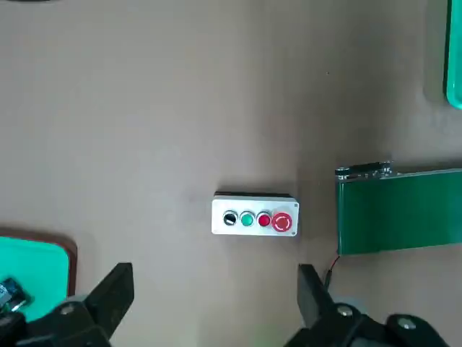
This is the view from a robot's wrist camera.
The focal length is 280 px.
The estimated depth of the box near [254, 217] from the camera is 21.4 in.
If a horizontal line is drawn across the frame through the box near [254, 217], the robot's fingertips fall below it.
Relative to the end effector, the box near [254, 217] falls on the right.
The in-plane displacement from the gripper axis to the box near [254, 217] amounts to 1.8 in right and 2.9 in down.
